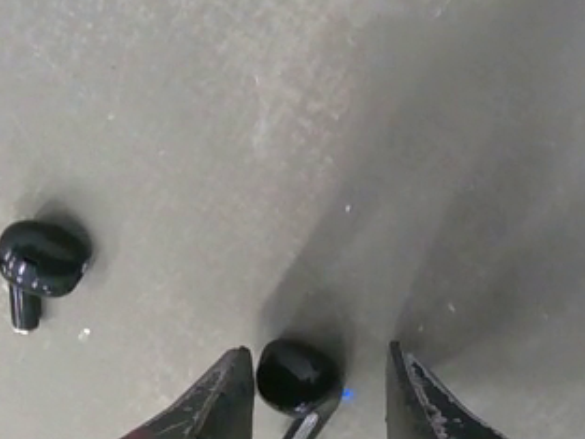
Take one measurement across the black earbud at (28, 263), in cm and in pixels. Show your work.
Real size ≈ 1.7 cm
Edge pixels: (0, 235), (60, 296)
Size in the image = √((60 − 0)² + (296 − 235)²) = 86 px
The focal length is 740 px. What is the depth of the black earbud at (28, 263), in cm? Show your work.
Depth = focal length × real size ÷ size in the image = 740 × 1.7 ÷ 86 = 14.6 cm
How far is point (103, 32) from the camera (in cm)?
13.6
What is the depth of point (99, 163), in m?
0.148
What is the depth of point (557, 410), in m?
0.147
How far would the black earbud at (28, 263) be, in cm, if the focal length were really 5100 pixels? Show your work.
Depth = focal length × real size ÷ size in the image = 5100 × 1.7 ÷ 86 = 100.8 cm
